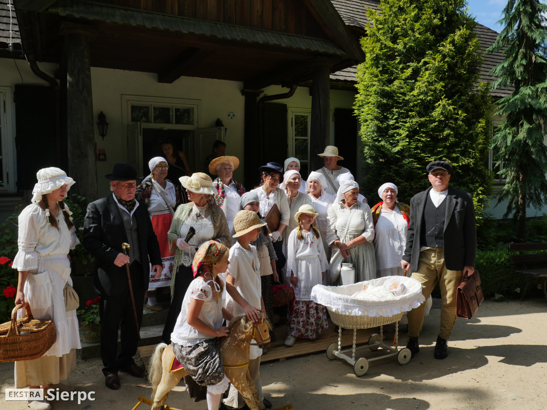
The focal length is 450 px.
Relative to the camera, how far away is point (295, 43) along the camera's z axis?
6652 mm

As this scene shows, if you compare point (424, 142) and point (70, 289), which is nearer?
point (70, 289)

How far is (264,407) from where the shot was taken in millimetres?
3637

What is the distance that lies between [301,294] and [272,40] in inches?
143

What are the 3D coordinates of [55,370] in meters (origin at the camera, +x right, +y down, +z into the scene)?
(-1.82, 1.39, 3.79)

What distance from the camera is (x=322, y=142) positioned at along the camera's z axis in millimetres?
7301

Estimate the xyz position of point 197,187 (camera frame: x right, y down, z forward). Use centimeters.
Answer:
(-72, -17, 433)

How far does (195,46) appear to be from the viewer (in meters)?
6.48

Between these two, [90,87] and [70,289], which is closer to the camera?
[70,289]

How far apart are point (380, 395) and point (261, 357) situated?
4.20ft

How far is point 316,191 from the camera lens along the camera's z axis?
5.92m

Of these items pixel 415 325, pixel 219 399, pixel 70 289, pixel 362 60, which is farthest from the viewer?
pixel 362 60

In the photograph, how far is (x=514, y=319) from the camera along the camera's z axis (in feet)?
21.0

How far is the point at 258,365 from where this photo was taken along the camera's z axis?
3.60 meters

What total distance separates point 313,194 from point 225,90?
4.45 metres

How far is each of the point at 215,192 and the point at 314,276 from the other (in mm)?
1544

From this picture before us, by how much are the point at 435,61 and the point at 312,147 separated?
2498 millimetres

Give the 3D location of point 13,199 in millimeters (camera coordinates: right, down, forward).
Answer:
(-4347, -85, 7562)

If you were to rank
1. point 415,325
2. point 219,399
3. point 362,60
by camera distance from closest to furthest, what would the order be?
point 219,399, point 415,325, point 362,60

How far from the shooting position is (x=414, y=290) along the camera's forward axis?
4.58m

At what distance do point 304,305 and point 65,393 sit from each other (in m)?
2.52

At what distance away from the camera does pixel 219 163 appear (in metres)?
5.57
